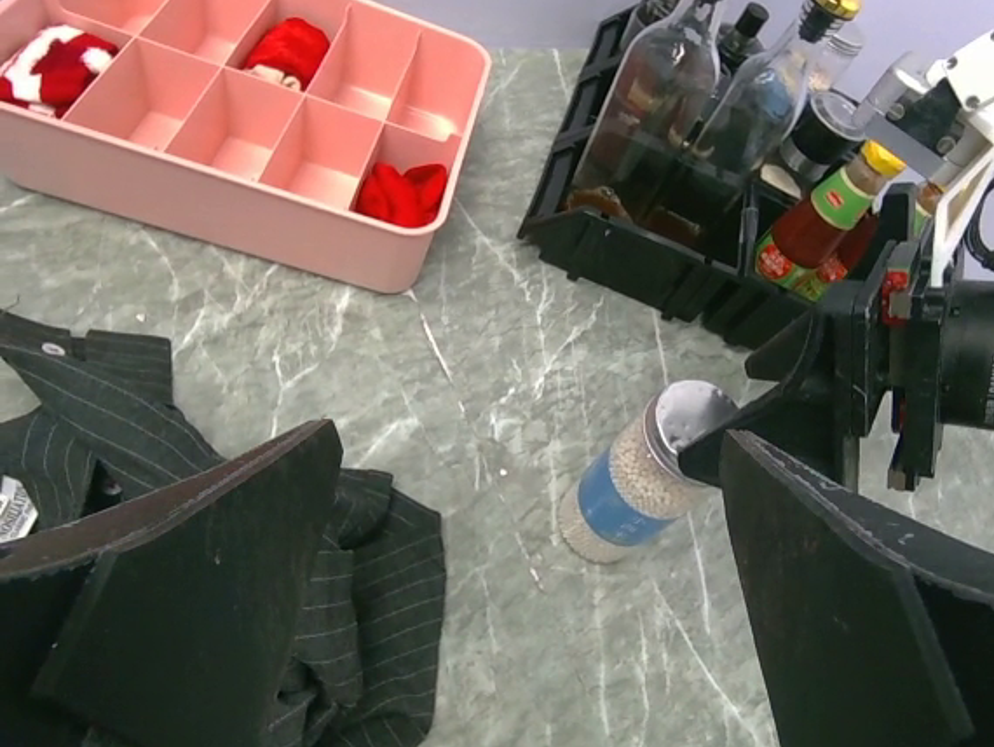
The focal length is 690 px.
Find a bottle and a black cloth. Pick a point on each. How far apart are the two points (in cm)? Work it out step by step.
Bottle: pixel (808, 233), depth ≈ 53.3 cm
Black cloth: pixel (107, 438), depth ≈ 30.4 cm
Offset in the image plane ≈ 42.2 cm
Depth offset = 53.3 - 30.4 = 22.9 cm
Straight-line distance = √(offset in the image plane² + depth offset²) = √(42.2² + 22.9²) = 48.0 cm
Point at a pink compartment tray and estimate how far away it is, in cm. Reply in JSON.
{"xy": [180, 142], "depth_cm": 45.4}
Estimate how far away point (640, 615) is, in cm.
44.7
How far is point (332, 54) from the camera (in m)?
0.540
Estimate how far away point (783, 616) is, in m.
0.107
